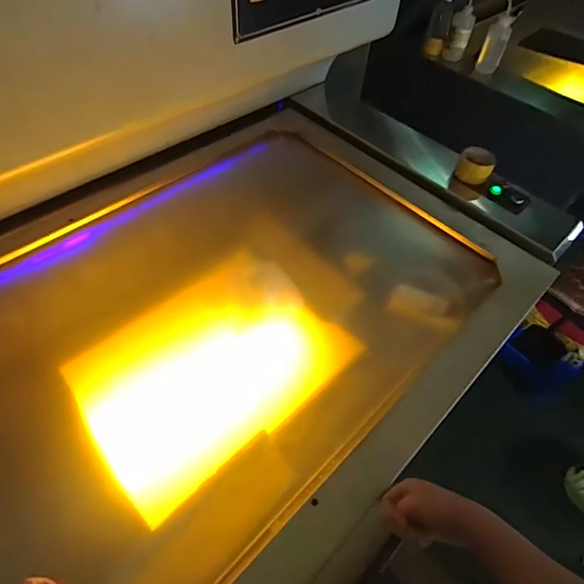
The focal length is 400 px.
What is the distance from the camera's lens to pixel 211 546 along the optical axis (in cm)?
75.2

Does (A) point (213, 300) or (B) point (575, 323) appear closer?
(A) point (213, 300)

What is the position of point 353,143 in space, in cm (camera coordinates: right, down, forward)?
(17.7, -42.6, 111.1)

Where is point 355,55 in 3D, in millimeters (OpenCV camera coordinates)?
(271, -1001, 1631)

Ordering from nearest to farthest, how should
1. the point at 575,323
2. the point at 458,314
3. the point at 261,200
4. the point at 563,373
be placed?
the point at 458,314
the point at 261,200
the point at 575,323
the point at 563,373

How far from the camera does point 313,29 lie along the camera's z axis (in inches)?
37.49

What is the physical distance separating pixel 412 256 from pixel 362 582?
30.21 inches

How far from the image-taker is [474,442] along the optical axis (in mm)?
1632

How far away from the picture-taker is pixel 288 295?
40.94 inches

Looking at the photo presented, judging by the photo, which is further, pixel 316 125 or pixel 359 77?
pixel 359 77

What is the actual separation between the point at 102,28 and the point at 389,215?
2.506 ft

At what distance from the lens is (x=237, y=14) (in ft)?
2.240

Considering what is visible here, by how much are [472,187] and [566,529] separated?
4.487 ft

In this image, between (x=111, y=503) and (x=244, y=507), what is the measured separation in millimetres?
268

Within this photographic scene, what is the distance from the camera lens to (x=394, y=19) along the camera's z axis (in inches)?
39.28

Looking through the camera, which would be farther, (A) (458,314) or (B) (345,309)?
(B) (345,309)

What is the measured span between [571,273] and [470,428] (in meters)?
0.744

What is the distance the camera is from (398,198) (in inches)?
40.96

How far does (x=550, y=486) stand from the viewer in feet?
5.051

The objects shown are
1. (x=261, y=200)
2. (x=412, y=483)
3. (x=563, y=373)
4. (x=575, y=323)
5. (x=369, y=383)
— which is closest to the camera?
(x=412, y=483)

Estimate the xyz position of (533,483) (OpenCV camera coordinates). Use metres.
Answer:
(0.950, 0.748, 1.561)

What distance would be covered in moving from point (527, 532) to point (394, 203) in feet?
4.556

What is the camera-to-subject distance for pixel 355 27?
989 millimetres
